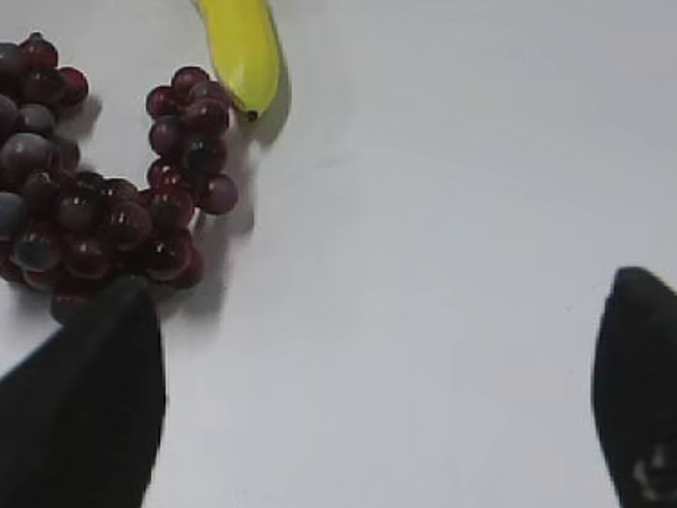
**Question:** How far into the scene is the point at (483, 191), counting from the camera in mm? Answer in a sentence.
**Answer:** From the viewpoint of this photo, the point at (483, 191) is 403 mm away.

**Question:** how far past the point at (587, 456) is the point at (76, 98), depth-wise
In mm, please. Answer in a sentence.
**Answer:** The point at (76, 98) sits deeper in the scene than the point at (587, 456), by 79 mm.

**Question:** Estimate the distance from the camera to the point at (433, 487). In mm, please. Answer in a sentence.
**Answer:** Looking through the camera, the point at (433, 487) is about 338 mm away.

**Question:** Taking depth into account, what's the distance between the point at (148, 444) and the point at (433, 487) in mm? Answer in a sentence.
**Answer:** The 3D distance between the point at (148, 444) and the point at (433, 487) comes to 236 mm.

